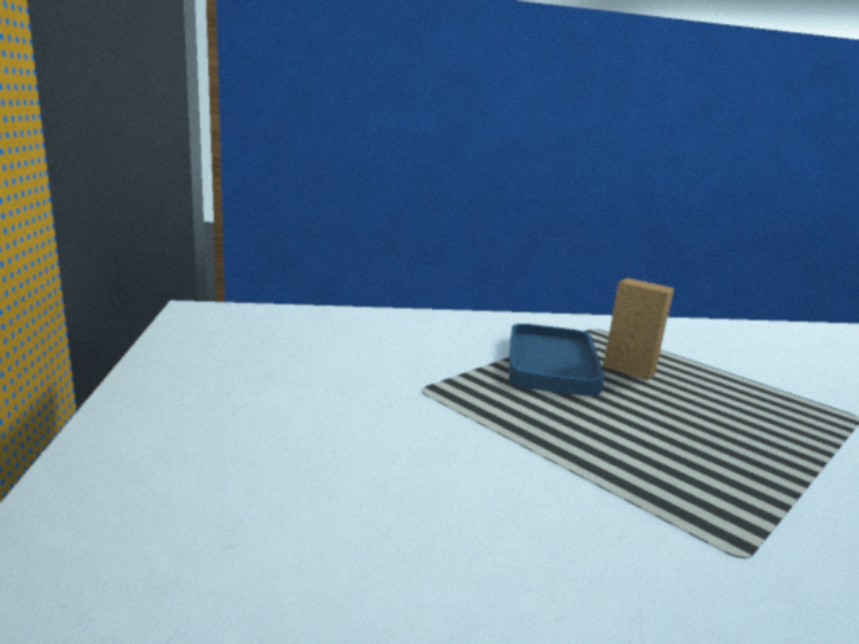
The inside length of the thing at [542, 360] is 4.4 inches.
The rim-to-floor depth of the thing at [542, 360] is 0.4 inches.
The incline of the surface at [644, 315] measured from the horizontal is 90 degrees.
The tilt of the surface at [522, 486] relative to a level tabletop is 0 degrees.
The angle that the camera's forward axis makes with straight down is 71 degrees.
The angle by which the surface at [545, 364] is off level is 0 degrees.
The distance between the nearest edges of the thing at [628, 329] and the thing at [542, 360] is 0.3 inches.
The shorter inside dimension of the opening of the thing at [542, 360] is 2.6 inches.
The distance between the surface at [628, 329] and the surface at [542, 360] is 2.9 inches.
